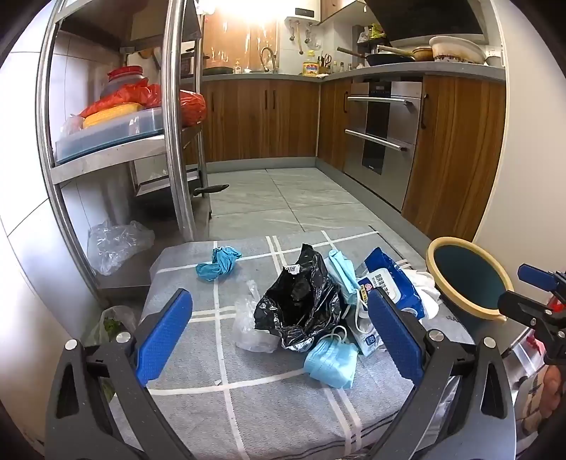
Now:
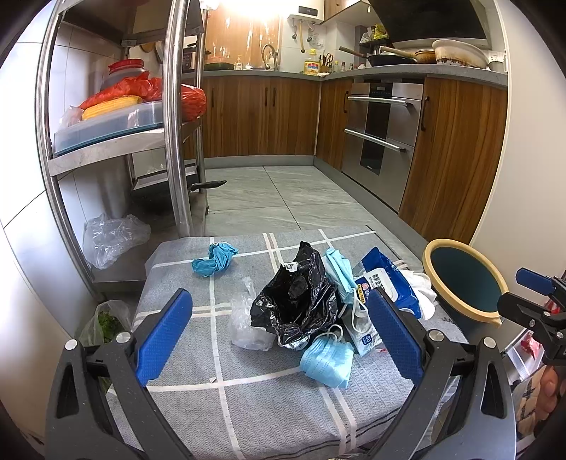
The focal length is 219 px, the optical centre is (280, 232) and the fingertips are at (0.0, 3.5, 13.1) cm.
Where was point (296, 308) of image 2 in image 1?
[300, 310]
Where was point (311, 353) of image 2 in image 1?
[315, 354]
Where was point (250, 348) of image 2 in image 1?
[255, 351]
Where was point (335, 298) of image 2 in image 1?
[338, 299]
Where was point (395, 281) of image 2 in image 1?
[398, 281]
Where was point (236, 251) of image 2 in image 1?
[239, 255]
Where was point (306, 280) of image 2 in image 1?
[309, 282]
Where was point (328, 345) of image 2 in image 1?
[332, 346]
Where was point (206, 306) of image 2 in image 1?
[210, 310]
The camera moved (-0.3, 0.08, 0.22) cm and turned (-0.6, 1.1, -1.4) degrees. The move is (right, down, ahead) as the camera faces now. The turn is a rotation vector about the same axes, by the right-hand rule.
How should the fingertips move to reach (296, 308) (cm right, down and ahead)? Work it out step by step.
In image 1: (300, 310)
Lens distortion: small
With the camera's turn undone = (300, 310) rotated by (0.6, -1.1, 1.4) degrees = (294, 308)
Shift in x = 294 − 296 = -2 px, too small to triangulate
Estimated depth ≈ 23.9 cm
Right of the camera ≈ 1.9 cm
Down from the camera ≈ 8.8 cm
From the fingertips = (right, down, depth) − fingertips = (1.9, 8.8, 23.9) − (0.0, 3.5, 13.1) = (1.9, 5.3, 10.8) cm
Between the fingers? no
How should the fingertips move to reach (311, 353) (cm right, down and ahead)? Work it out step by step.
In image 1: (315, 354)
Lens distortion: too large to triangulate
Estimated depth ≈ 21.4 cm
Right of the camera ≈ 3.5 cm
Down from the camera ≈ 13.5 cm
From the fingertips = (right, down, depth) − fingertips = (3.5, 13.5, 21.4) − (0.0, 3.5, 13.1) = (3.5, 10.0, 8.3) cm
Between the fingers? no
